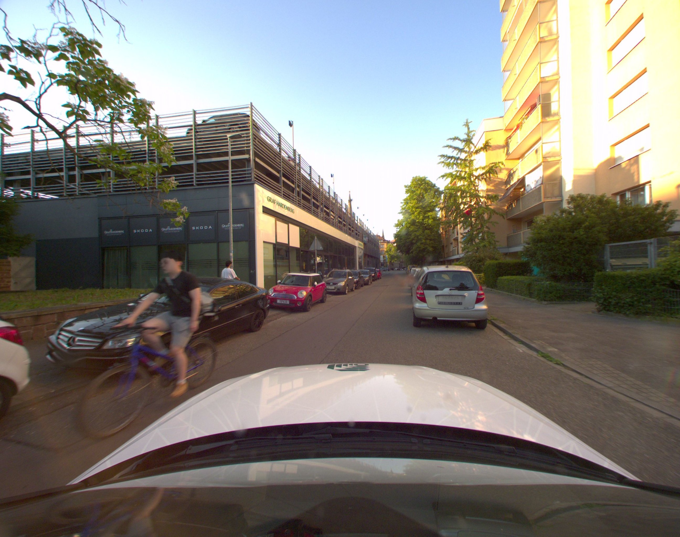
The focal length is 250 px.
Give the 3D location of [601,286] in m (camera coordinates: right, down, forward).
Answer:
(7.22, 0.53, 7.14)

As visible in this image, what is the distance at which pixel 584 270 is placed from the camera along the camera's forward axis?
8828 millimetres

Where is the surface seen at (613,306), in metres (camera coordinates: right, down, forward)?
(7.28, 1.06, 6.89)

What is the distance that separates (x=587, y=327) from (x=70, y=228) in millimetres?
22926

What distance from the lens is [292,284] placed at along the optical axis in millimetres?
10373

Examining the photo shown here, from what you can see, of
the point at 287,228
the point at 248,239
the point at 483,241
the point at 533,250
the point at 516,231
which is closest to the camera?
the point at 533,250

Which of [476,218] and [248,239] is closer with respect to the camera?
[248,239]

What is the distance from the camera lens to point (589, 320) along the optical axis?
651cm

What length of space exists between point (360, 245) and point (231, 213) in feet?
97.2

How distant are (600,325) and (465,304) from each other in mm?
3148

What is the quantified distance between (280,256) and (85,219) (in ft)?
104

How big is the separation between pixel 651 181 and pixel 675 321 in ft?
36.6

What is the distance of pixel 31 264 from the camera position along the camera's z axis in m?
14.4

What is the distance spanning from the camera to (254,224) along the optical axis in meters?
12.7

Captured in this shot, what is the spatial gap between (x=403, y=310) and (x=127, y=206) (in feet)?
50.0

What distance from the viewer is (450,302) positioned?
6093 millimetres

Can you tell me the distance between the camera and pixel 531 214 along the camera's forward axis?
71.5 feet

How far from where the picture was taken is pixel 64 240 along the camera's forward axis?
14.4 m

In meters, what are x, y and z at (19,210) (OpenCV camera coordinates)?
(-13.97, -2.39, 10.91)

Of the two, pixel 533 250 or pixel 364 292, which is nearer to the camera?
pixel 533 250

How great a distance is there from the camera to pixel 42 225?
14572mm

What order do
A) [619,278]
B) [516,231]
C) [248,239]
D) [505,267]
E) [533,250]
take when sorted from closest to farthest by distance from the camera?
[619,278] < [533,250] < [248,239] < [505,267] < [516,231]

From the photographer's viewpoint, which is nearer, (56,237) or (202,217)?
(202,217)
